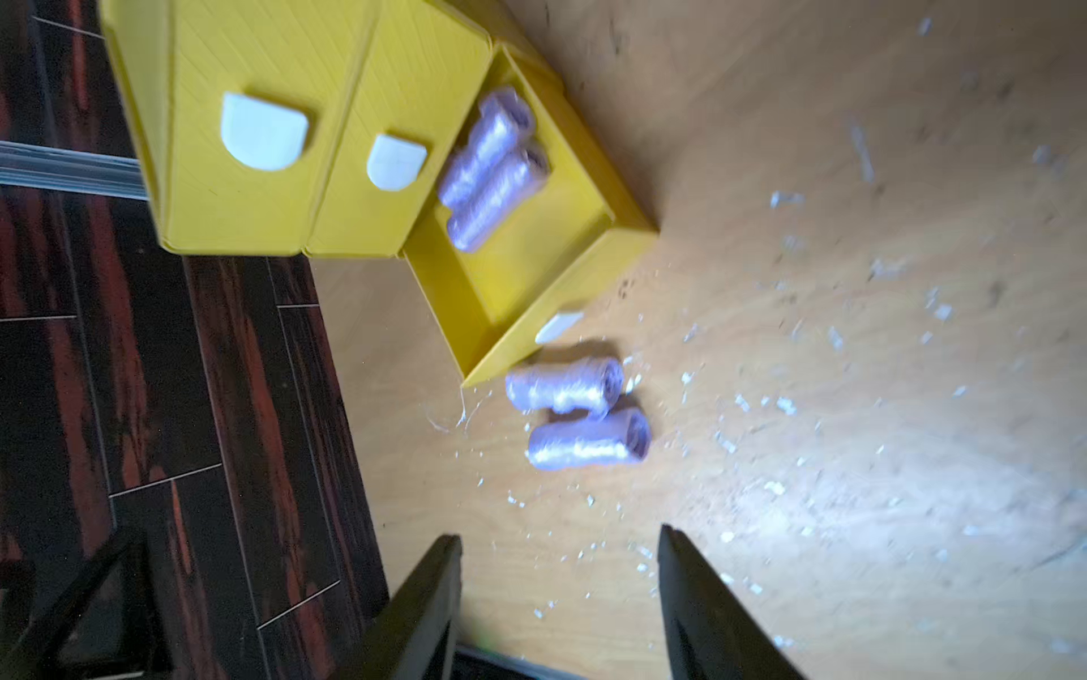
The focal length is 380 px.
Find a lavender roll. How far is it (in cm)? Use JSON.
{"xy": [613, 440], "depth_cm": 27.0}
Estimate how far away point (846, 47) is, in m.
0.192
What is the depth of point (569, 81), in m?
0.295
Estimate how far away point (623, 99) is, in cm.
27.0
